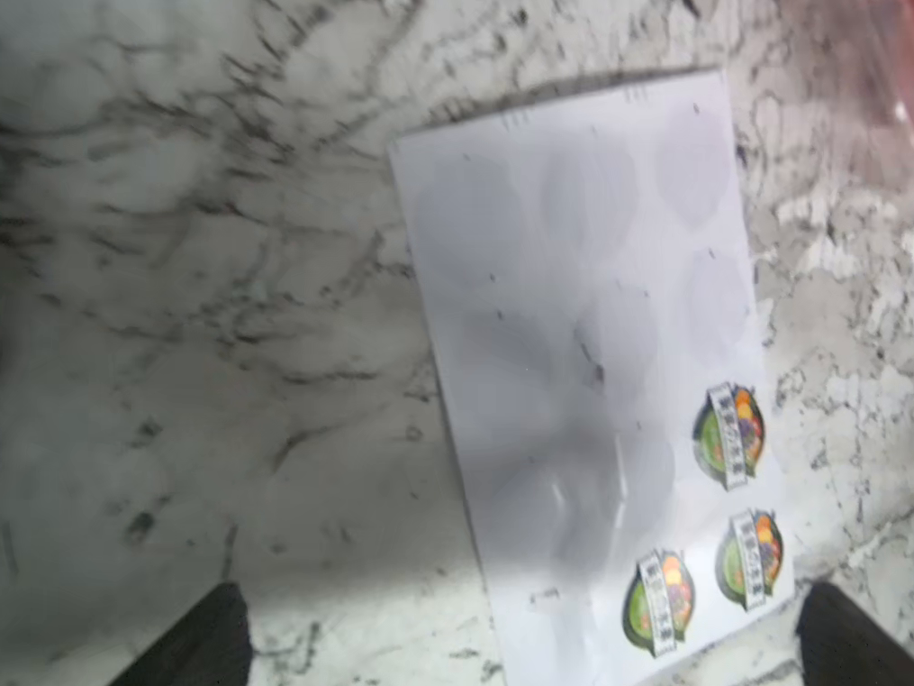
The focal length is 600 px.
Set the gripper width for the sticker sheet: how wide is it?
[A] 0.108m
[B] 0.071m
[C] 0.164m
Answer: B
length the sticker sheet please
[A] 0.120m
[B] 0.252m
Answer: A
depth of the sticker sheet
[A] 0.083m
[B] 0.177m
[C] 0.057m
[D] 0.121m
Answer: D
